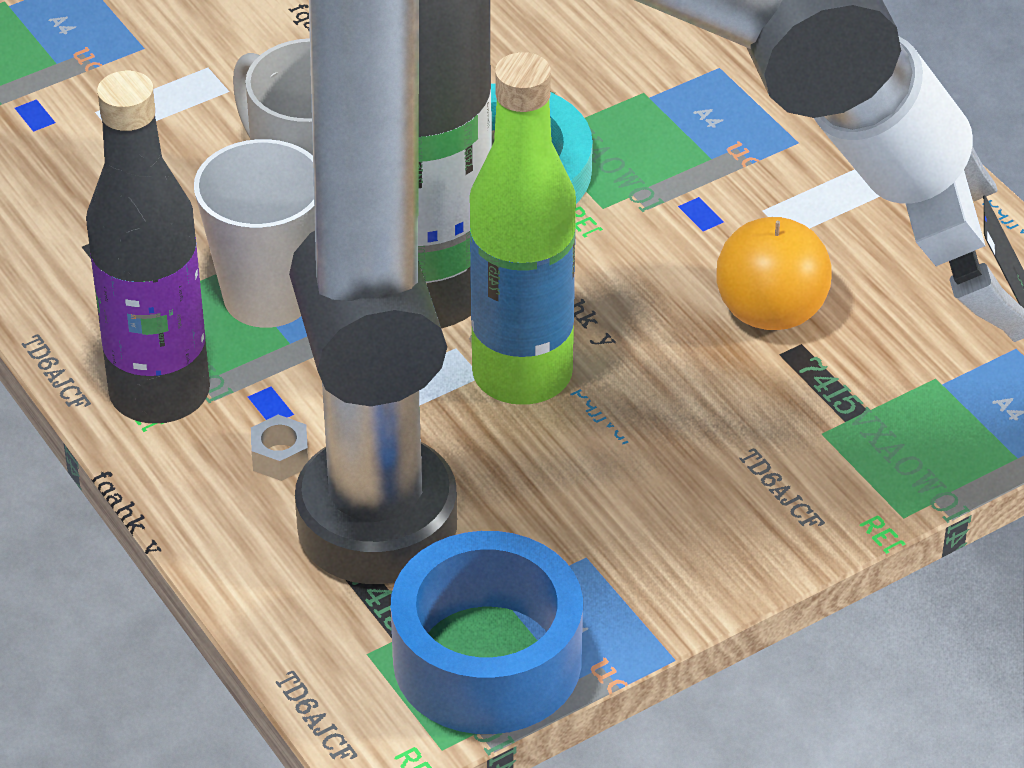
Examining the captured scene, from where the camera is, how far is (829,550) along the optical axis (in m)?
1.806

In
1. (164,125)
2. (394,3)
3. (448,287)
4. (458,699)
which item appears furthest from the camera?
(164,125)

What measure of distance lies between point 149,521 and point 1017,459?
501 mm

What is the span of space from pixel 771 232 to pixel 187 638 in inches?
32.22

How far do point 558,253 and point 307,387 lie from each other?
0.613 ft

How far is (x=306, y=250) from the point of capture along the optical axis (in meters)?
1.694

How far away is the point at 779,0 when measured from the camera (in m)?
1.537

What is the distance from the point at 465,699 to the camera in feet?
5.563

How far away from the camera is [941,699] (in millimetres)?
2498

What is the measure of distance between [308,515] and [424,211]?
0.201 meters

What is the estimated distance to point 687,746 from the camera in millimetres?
2466

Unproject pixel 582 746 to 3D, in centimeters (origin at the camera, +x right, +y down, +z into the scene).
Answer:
(5.4, 27.9, 246.6)

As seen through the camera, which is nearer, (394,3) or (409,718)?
(394,3)

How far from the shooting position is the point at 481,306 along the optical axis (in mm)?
1844

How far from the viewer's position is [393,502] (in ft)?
5.797

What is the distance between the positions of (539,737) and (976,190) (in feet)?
1.304

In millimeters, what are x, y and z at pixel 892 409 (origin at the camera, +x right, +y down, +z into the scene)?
(224, 15, 1883)

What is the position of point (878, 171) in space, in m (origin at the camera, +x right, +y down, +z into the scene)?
(0.188, -0.109, 1.647)

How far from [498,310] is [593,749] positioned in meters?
0.710

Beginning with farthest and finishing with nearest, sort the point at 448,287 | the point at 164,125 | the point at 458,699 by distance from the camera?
1. the point at 164,125
2. the point at 448,287
3. the point at 458,699

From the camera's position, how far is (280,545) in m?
1.809
